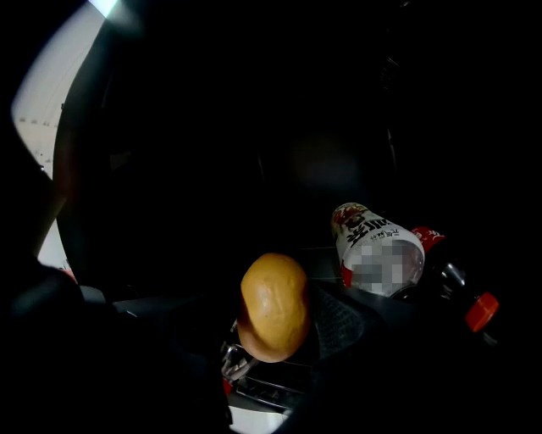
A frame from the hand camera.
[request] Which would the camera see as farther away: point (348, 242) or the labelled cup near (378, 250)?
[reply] point (348, 242)
